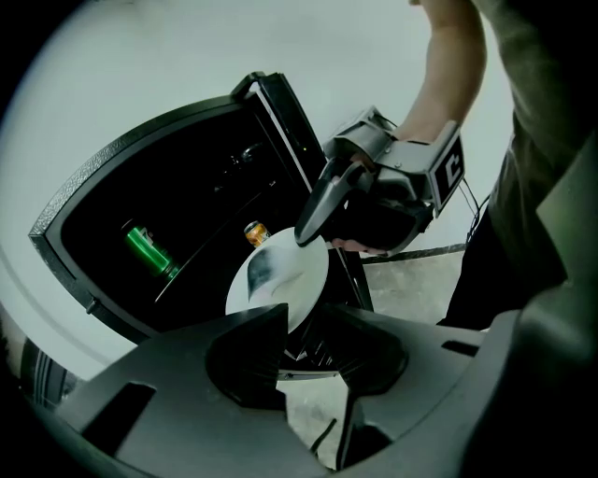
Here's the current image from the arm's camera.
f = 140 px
### What distance separates the surface at column 348, row 309 from the camera? Roughly is fine. Reply in plain English.
The range from the camera to the surface at column 348, row 309 is 8 cm.

### What distance separates the surface at column 309, row 185 from the camera? Roughly is fine. Reply in plain English.
The range from the camera to the surface at column 309, row 185 is 28 cm.

### What distance separates the surface at column 390, row 251 from the camera? Roughly is fine. Reply in plain English.
The range from the camera to the surface at column 390, row 251 is 12 cm.

### What distance separates the surface at column 370, row 171 from the camera? Roughly is fine. Reply in plain English.
The range from the camera to the surface at column 370, row 171 is 12 cm.

### What distance separates the surface at column 252, row 146 from the camera? Roughly is fine. Reply in plain English.
The range from the camera to the surface at column 252, row 146 is 23 cm.

### What distance separates the surface at column 414, row 226 from the camera? Roughly is fine. Reply in plain English.
The range from the camera to the surface at column 414, row 226 is 10 cm.

### Distance of the surface at column 370, row 171 relative to the surface at column 309, row 185? Roughly is fine. Reply in plain English.
Going straight from the surface at column 309, row 185 to the surface at column 370, row 171 covers 17 cm.

